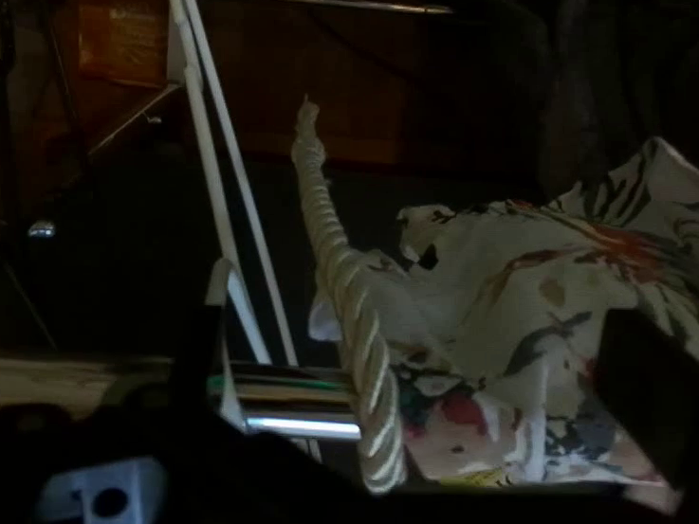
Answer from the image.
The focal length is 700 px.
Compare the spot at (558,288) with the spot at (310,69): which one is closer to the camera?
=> the spot at (558,288)
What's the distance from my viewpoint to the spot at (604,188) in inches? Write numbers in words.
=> twenty inches
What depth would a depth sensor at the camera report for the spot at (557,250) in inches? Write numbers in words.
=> twelve inches
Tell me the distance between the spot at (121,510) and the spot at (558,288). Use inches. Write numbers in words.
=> eight inches
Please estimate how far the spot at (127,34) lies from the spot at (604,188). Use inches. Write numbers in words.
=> twenty-seven inches
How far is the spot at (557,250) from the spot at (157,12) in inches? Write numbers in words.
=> thirty inches
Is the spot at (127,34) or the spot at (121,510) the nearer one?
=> the spot at (121,510)
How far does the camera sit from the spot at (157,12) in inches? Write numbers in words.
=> thirty-six inches
